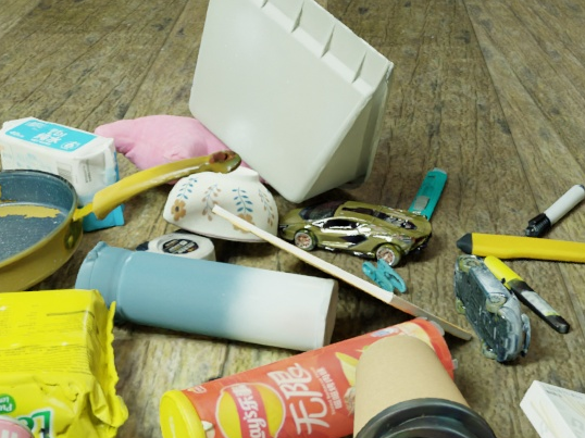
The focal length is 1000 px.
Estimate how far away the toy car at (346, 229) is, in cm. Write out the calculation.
Edge pixels: (283, 216), (425, 244)
Actual span across the view ≈ 14.5 cm
Span in the image = √((425 − 283)² + (244 − 216)²) = 145 px
Distance = focal length × actual span / span in the image = 1000 × 14.5 / 145 = 100.0 cm
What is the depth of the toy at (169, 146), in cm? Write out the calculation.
Edge pixels: (94, 130), (228, 147)
Actual span across the view ≈ 14.4 cm
Span in the image = √((228 − 94)² + (147 − 130)²) = 135 px
Distance = focal length × actual span / span in the image = 1000 × 14.4 / 135 = 106.7 cm
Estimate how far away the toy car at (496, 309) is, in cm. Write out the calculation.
Edge pixels: (462, 254), (519, 358)
Actual span across the view ≈ 10.3 cm
Span in the image = √((519 − 462)² + (358 − 254)²) = 119 px
Distance = focal length × actual span / span in the image = 1000 × 10.3 / 119 = 86.6 cm
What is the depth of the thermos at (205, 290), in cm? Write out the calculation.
Edge pixels: (76, 276), (335, 318)
Actual span across the view ≈ 22.1 cm
Span in the image = √((335 − 76)² + (318 − 276)²) = 262 px
Distance = focal length × actual span / span in the image = 1000 × 22.1 / 262 = 84.4 cm
